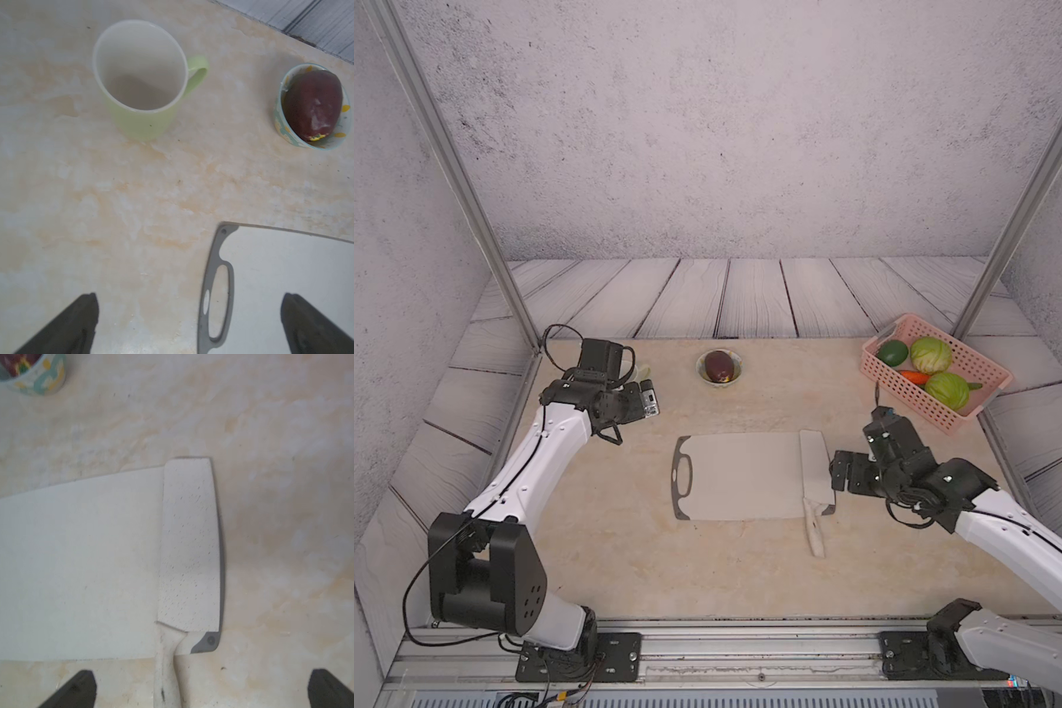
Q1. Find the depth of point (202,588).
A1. Approx. 23.3 cm

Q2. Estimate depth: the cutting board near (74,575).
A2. Approx. 28.1 cm

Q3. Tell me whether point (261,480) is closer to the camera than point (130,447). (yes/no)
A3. Yes

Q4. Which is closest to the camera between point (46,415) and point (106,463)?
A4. Point (106,463)

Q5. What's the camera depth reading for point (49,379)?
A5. Approx. 31.7 cm

